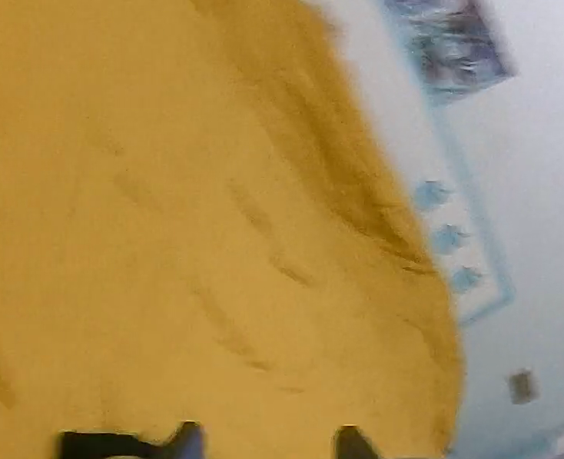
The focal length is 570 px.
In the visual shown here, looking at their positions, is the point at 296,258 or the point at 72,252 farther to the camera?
the point at 296,258

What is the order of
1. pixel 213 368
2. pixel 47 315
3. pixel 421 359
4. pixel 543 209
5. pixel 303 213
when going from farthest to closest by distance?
pixel 543 209
pixel 421 359
pixel 303 213
pixel 213 368
pixel 47 315

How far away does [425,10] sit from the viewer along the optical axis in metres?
1.68

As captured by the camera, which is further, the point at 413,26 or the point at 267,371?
the point at 413,26

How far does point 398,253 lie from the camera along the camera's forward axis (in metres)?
1.59

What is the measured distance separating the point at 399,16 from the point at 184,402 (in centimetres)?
160.6

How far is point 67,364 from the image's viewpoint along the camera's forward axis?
0.25 metres

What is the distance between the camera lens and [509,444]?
2.28 m

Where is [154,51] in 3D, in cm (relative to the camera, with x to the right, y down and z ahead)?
(-14.4, -20.5, 62.8)

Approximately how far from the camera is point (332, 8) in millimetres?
1658

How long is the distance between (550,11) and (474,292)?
1.02 meters

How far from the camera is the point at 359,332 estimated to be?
112.2 cm

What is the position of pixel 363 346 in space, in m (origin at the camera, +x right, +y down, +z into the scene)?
(0.160, 0.225, 1.097)

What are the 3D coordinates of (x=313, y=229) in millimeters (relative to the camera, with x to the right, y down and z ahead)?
(64, -1, 1164)

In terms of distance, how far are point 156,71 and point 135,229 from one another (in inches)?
11.00

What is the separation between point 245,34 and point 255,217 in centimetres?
59.1

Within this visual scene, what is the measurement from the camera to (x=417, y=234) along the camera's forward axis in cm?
164.7

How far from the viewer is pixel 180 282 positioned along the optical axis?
430mm

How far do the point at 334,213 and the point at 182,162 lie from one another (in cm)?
88.5

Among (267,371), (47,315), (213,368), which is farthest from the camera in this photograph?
(267,371)

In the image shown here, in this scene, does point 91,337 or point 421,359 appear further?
point 421,359

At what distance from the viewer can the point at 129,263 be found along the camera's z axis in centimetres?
35.9

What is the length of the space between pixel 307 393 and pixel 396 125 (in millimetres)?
1324
